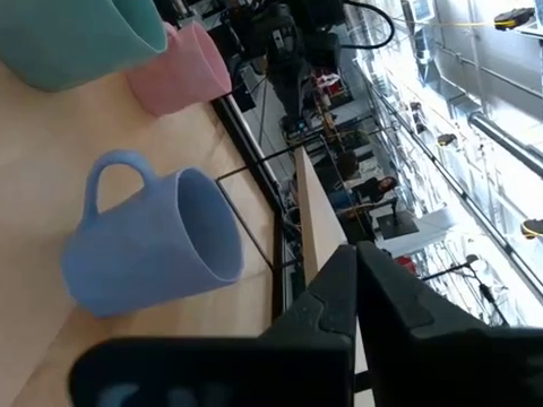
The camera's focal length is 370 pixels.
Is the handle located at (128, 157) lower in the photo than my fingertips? No.
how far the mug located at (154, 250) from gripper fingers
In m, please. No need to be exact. 0.16 metres, roughly.
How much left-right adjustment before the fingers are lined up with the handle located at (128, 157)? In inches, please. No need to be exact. 5 inches to the left.
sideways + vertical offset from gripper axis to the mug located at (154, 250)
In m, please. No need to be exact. Move 0.11 metres to the left and 0.05 metres down.
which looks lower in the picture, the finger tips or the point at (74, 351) In the picture, the point at (74, 351) appears lower than the finger tips.
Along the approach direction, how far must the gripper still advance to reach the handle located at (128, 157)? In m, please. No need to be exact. Around 0.13 metres to go.
